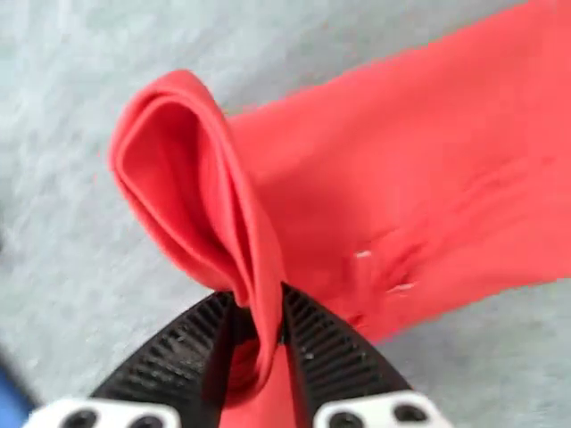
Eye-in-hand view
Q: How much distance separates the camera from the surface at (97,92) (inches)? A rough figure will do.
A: That's 8 in.
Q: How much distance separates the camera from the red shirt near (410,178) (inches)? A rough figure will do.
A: That's 8 in.
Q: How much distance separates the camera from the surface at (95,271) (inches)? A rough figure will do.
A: That's 9 in.
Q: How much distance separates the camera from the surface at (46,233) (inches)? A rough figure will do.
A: That's 9 in.
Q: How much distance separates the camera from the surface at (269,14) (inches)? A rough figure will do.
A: That's 8 in.
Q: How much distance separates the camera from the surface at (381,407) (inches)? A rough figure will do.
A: That's 3 in.
